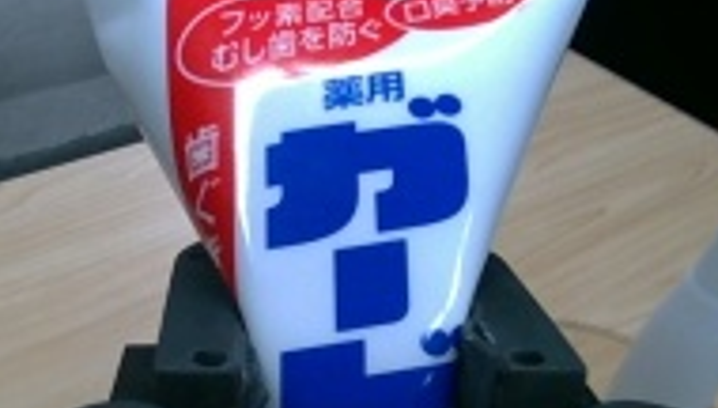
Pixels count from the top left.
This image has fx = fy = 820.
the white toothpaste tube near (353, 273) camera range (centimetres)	8.4
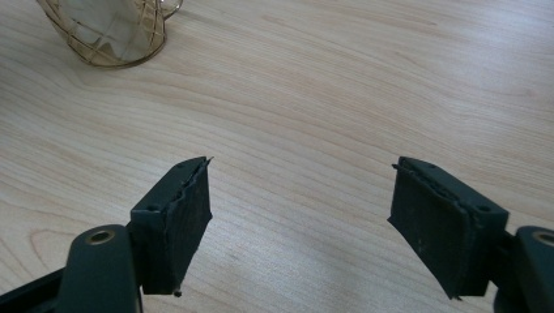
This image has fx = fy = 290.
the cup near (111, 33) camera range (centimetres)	18.5
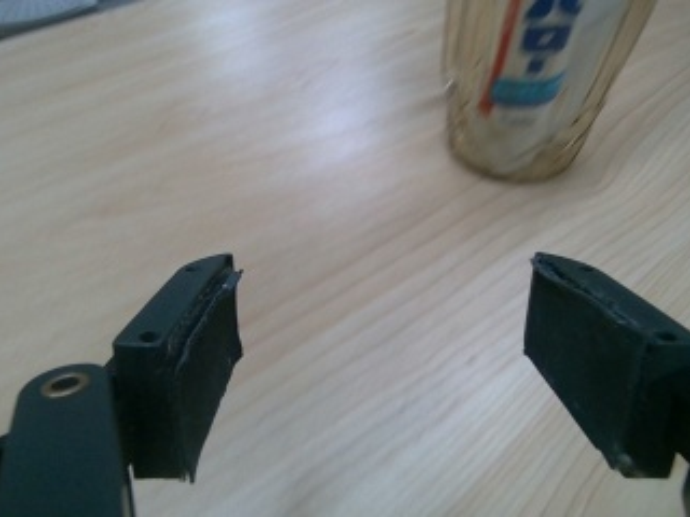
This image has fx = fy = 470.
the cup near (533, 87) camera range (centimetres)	20.9
